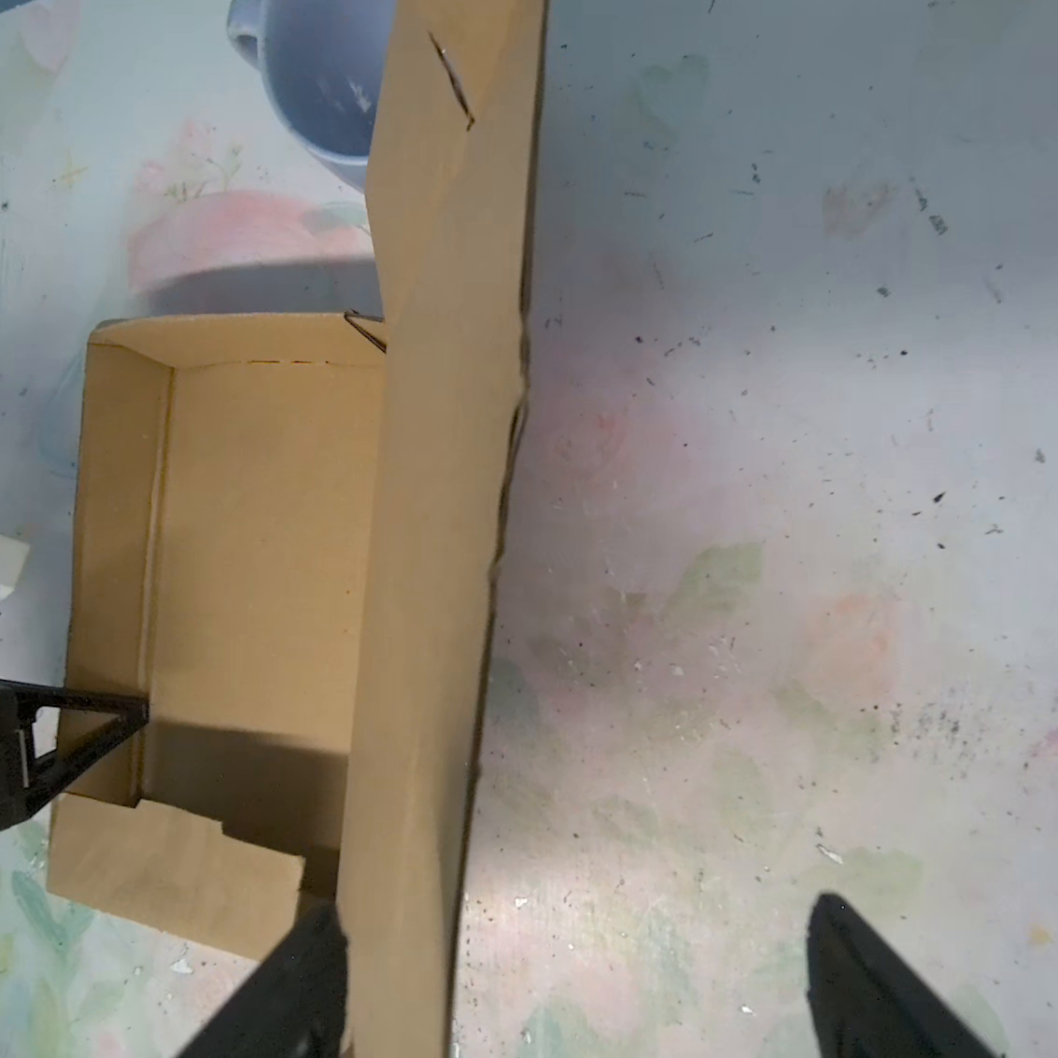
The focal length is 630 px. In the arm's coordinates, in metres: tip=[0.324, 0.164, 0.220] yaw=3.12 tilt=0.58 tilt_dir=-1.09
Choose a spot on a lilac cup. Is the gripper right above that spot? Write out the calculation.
Lilac cup: at (325, 83)
Where the gripper would land: (700, 700)
Offset right in the picture ≈ -0.167 m
Offset up in the picture ≈ 0.268 m
Picture right, in the arm's axes = (cos(yaw), sin(yaw)) = (cos(3.12), sin(3.12)) = (-1.000, 0.022)
Picture up, in the arm's axes = (-sin(yaw), cos(yaw)) = (-0.022, -1.000)
Move = offset right × picture right + offset up × picture up = -0.167 × (-1.000, 0.022) + 0.268 × (-0.022, -1.000) = (0.161, -0.272) m
New position = tip + move = (0.324, 0.164) + (0.161, -0.272) = (0.485, -0.108) m
Distance to move = √(0.161² + (-0.272)²) = 0.316 m
Lined up (within 0.02 m)? 0.316 ≥ 0.02, so no
